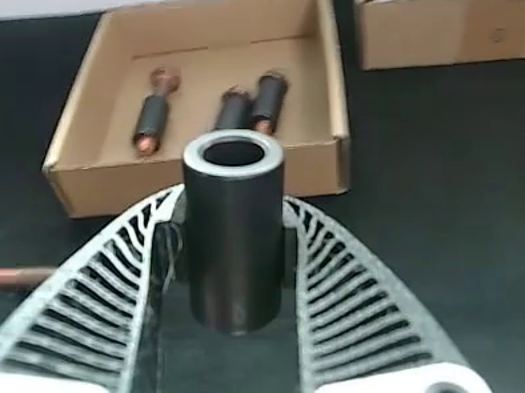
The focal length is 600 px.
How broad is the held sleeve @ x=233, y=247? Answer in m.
0.019 m
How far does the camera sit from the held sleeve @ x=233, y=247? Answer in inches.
4.5 in
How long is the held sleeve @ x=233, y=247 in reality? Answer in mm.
41 mm
